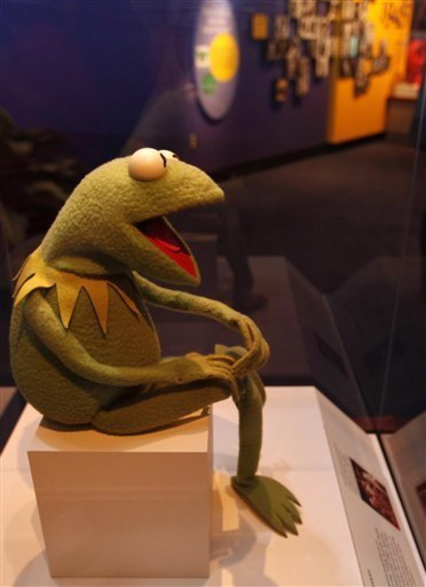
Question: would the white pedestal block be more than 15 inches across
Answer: No.

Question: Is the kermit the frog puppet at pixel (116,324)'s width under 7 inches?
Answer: No.

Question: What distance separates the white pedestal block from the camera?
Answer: Depth: 43 inches.

